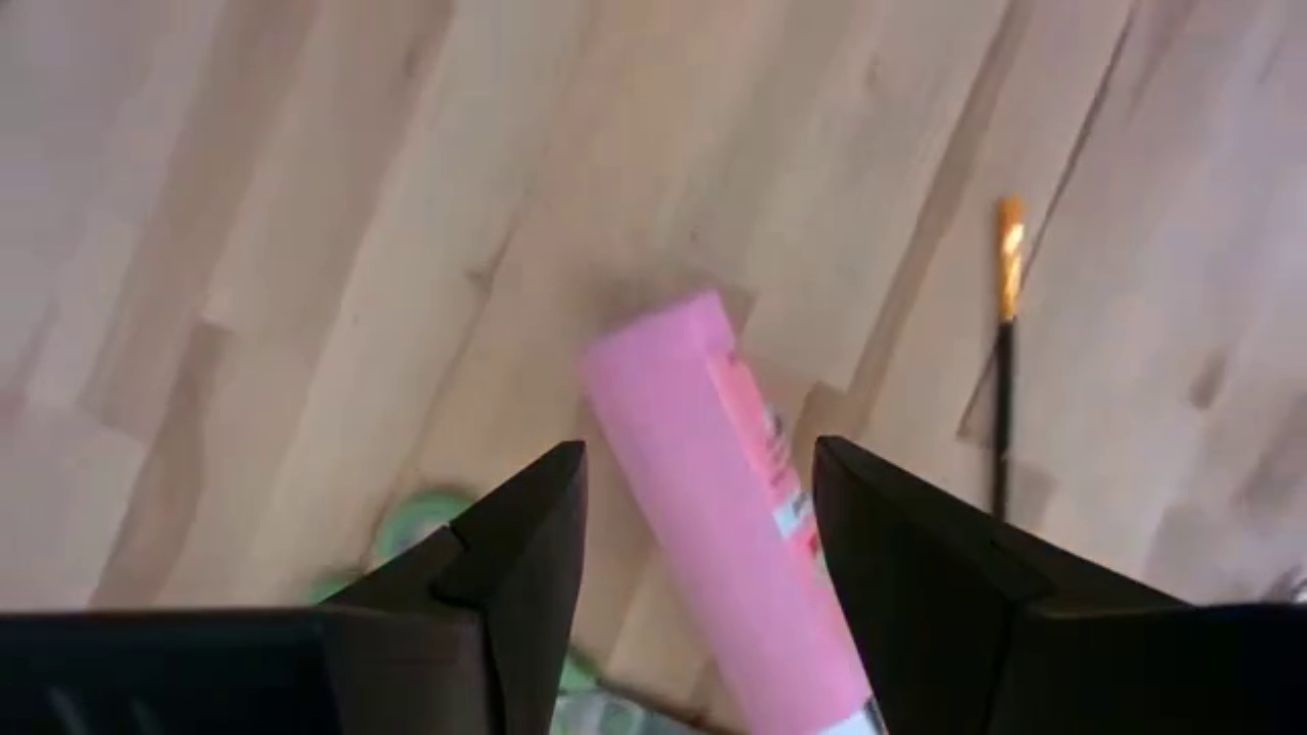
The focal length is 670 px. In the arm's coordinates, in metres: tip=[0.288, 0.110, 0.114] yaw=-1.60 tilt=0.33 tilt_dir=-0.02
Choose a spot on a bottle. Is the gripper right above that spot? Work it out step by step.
Bottle: at (713, 480)
Going straight down, the gripper lands at: (686, 421)
Gap right in the image ≈ 0.008 m
Gap up in the image ≈ -0.018 m
Image right, in the arm's axes = (cos(yaw), sin(yaw)) = (cos(-1.60), sin(-1.60)) = (-0.029, -1.000)
Image up, in the arm's axes = (-sin(yaw), cos(yaw)) = (1.000, -0.029)
Move = gap right × image right + gap up × image up = 0.008 × (-0.029, -1.000) + (-0.018) × (1.000, -0.029) = (-0.018, -0.007) m
Goal = tip + move = (0.288, 0.110) + (-0.018, -0.007) = (0.270, 0.103) m
Length of the move = √((-0.018)² + (-0.007)²) = 0.019 m
Lined up (within 0.02 m)? 0.019 < 0.02, so yes
